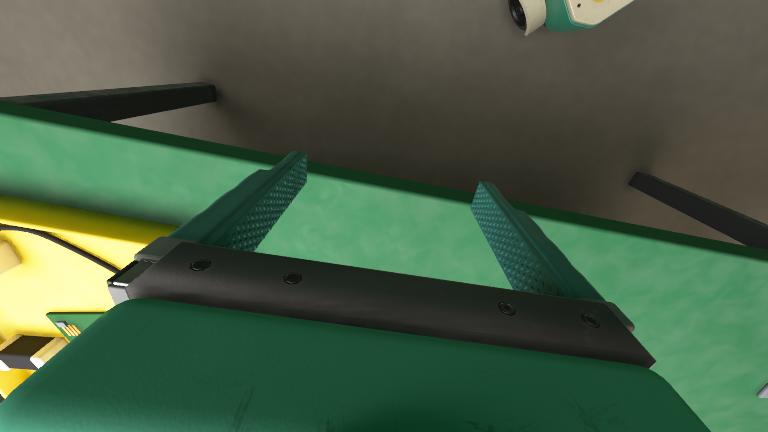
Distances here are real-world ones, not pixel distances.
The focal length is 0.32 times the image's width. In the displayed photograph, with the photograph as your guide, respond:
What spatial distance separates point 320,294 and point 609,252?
18.78 inches

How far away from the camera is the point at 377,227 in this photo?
0.393 metres

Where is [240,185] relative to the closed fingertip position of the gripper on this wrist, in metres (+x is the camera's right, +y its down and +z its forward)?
(-0.078, 0.011, -0.071)

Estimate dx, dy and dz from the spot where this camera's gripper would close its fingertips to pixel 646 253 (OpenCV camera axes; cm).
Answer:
(37.5, 8.1, 18.8)

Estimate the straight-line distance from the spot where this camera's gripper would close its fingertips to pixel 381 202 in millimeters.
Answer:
167

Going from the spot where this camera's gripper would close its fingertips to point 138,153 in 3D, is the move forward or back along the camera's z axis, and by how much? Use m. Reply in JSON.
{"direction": "forward", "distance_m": 0.148}

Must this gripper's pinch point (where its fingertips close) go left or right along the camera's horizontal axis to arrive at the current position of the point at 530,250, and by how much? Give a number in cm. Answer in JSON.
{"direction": "right", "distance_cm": 6.2}

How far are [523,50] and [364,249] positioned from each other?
0.930 m

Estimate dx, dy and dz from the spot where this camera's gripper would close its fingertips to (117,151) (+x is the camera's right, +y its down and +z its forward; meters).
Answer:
(-0.354, -0.058, 0.148)

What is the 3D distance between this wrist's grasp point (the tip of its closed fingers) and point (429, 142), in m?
0.921

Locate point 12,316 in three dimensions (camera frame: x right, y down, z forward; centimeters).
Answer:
(-70.6, 19.1, 51.6)

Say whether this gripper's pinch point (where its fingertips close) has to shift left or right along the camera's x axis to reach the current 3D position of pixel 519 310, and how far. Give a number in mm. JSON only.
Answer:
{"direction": "right", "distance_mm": 31}

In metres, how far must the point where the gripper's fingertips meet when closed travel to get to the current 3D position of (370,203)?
0.170

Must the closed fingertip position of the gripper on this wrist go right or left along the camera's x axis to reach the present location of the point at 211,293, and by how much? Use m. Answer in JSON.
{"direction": "left", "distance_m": 0.047}

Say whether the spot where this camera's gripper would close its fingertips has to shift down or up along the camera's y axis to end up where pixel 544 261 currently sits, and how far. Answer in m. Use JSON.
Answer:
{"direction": "down", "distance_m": 0.046}

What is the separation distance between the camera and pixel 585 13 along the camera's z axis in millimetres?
684

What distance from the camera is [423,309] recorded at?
2.74 inches

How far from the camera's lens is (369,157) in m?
1.111

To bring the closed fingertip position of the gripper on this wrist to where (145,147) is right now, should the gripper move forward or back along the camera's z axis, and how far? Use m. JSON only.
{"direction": "forward", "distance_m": 0.143}

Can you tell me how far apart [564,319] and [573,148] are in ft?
4.057
